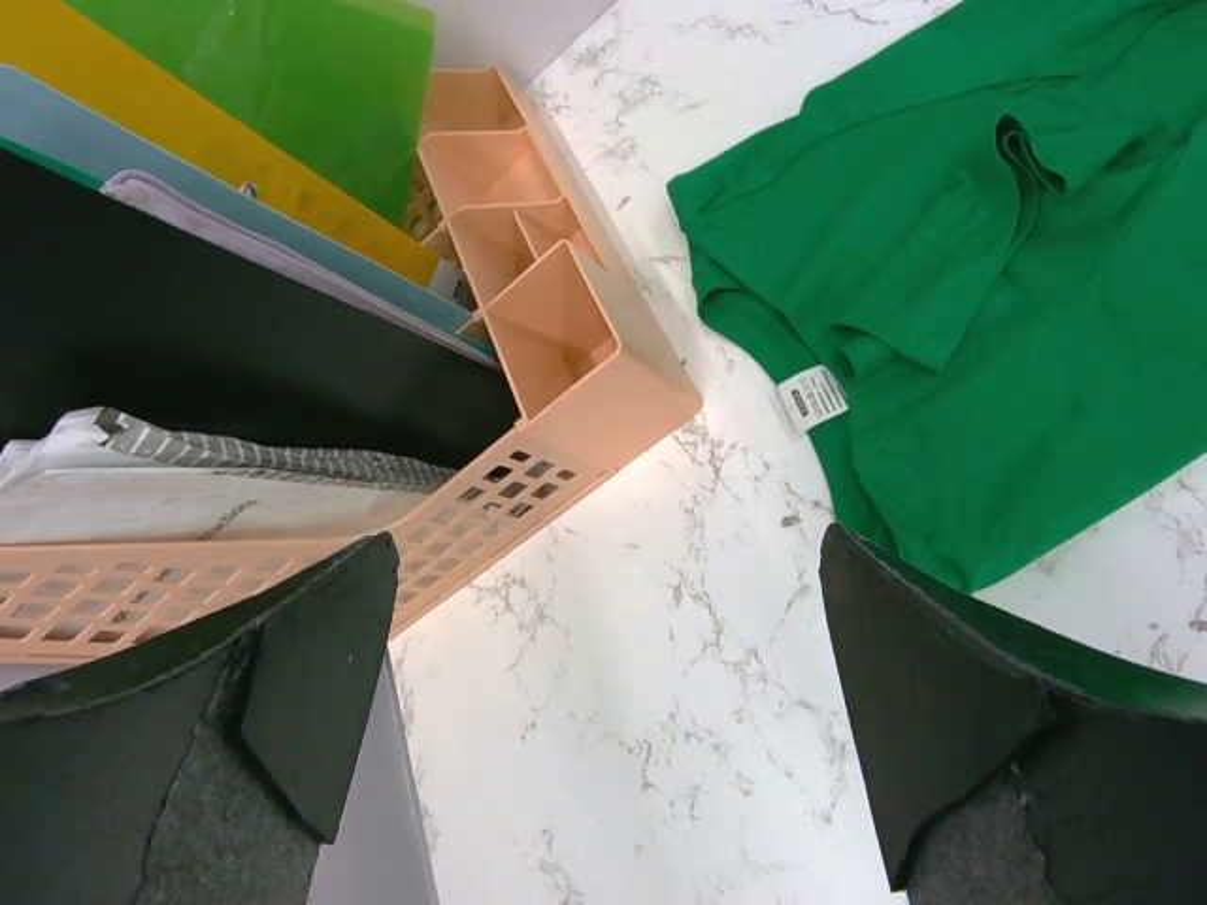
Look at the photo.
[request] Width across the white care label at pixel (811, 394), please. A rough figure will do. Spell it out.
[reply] Three centimetres
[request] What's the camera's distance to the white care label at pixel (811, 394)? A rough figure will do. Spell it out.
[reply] Thirty-eight centimetres
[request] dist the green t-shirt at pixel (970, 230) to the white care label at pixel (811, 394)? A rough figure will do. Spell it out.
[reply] Eleven centimetres
